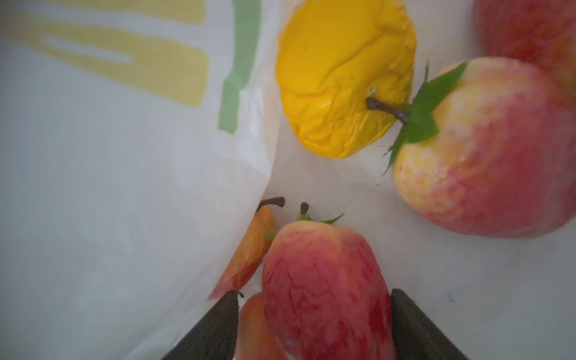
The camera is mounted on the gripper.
How far into the scene is pixel (423, 294), counting from the camera, in centimetres?
=> approx. 10.5 centimeters
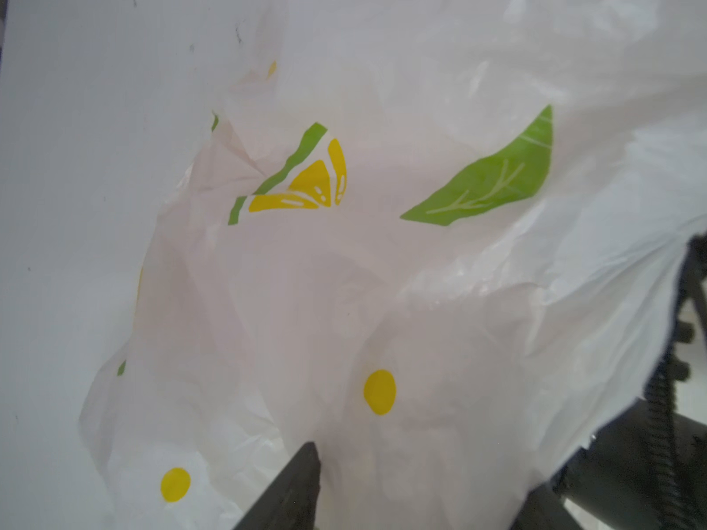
How far into the scene is pixel (112, 87), counting from the camera, in centimetres?
=> approx. 28.3 centimeters
